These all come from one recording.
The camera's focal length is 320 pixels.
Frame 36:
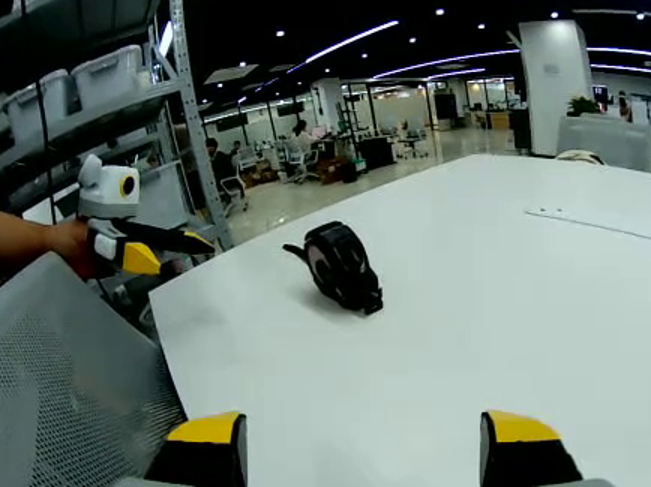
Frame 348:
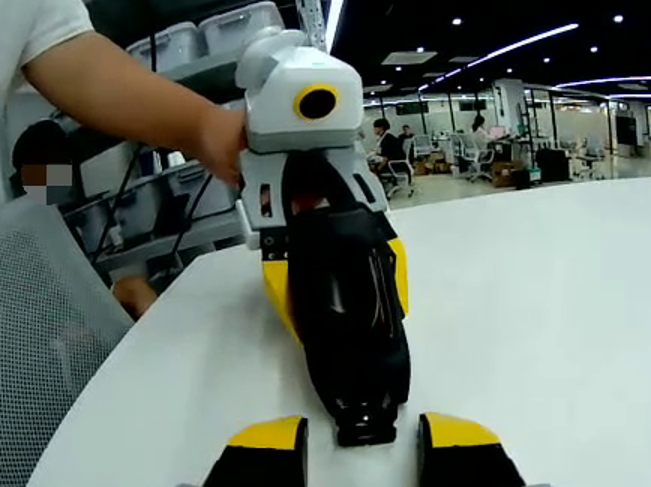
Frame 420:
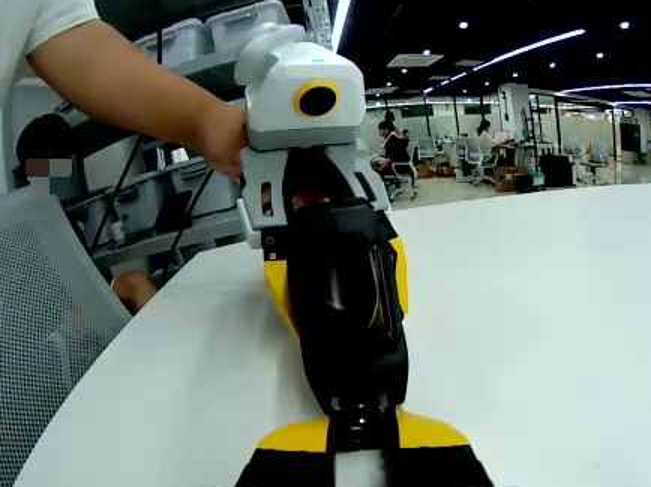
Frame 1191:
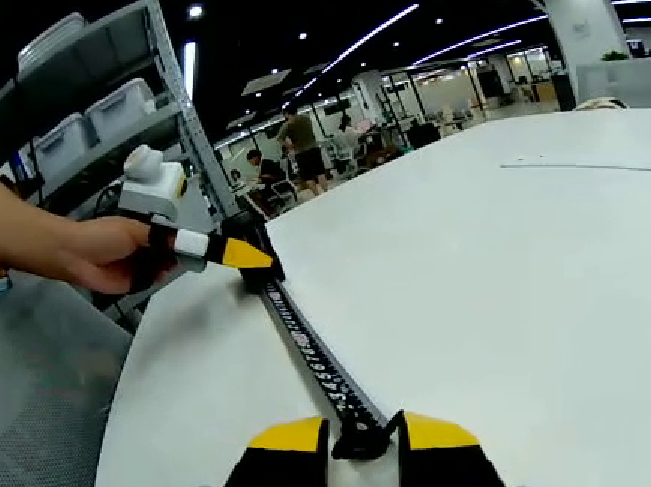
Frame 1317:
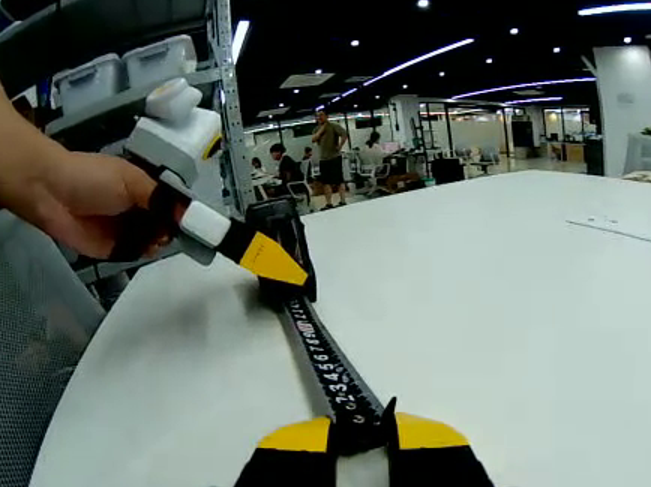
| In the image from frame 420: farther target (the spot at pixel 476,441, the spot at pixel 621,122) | The spot at pixel 621,122 |
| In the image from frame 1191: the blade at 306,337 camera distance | 20 cm |
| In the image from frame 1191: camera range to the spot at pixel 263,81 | 520 cm |
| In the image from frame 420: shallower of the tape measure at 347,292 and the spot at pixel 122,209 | The tape measure at 347,292 |
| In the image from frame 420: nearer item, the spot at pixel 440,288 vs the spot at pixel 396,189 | The spot at pixel 440,288 |
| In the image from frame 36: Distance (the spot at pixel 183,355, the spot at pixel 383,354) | 23 cm |
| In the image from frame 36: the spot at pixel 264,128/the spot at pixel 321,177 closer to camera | The spot at pixel 321,177 |
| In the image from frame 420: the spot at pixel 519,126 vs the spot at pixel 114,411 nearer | The spot at pixel 114,411 |
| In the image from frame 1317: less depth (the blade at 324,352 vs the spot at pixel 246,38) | The blade at 324,352 |
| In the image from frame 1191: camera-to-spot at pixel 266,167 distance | 493 cm |
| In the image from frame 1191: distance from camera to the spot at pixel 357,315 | 22 cm |
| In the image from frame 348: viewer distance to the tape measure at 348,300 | 13 cm |
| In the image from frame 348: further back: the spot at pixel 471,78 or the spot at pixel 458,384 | The spot at pixel 471,78 |
